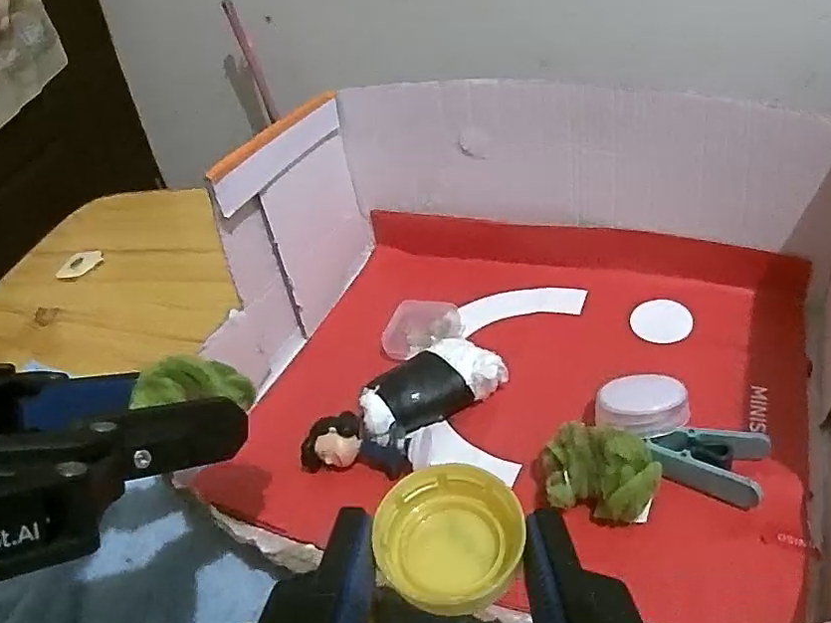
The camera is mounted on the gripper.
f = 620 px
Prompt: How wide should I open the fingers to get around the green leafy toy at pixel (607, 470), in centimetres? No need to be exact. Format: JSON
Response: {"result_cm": 3}

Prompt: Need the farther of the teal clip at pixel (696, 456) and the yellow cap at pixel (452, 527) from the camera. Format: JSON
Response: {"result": "teal clip"}

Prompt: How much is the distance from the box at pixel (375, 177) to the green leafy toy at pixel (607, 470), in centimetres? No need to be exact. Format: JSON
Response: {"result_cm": 22}

